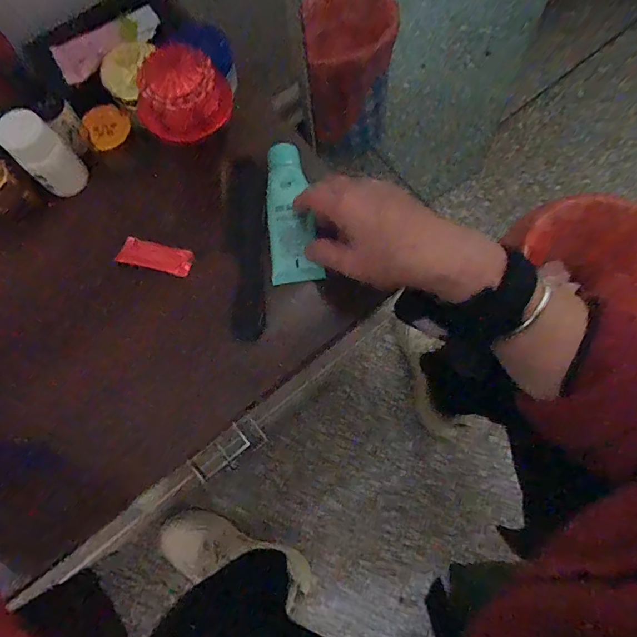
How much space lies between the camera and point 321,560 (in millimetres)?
735

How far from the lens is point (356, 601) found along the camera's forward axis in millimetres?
717

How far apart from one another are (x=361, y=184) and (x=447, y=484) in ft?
2.096

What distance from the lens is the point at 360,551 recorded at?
0.740 m

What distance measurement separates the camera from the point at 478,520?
2.458ft

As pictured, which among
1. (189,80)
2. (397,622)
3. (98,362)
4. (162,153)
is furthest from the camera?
(397,622)

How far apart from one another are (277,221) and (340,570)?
2.074 ft

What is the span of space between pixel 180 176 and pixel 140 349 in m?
0.182

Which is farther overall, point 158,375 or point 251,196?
point 158,375

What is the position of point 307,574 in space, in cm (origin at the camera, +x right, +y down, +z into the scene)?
(-1.9, 43.3, 72.6)

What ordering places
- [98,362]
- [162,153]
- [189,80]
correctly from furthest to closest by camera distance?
1. [98,362]
2. [162,153]
3. [189,80]

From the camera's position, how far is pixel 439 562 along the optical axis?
73.1 centimetres

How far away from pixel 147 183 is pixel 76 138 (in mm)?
66

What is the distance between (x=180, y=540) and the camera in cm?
67.5

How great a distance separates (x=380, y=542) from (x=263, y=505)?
0.212 metres

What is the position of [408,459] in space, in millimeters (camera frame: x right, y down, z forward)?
(163, 257, 781)

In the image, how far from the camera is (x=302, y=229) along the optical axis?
14.22 inches

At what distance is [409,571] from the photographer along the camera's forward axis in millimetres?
729

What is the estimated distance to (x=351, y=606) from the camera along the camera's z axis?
714mm

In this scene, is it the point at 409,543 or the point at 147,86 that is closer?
the point at 147,86

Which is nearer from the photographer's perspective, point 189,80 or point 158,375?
point 189,80

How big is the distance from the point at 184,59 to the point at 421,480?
0.722 meters

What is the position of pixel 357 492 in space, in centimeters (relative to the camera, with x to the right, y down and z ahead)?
(7.0, 31.2, 77.0)
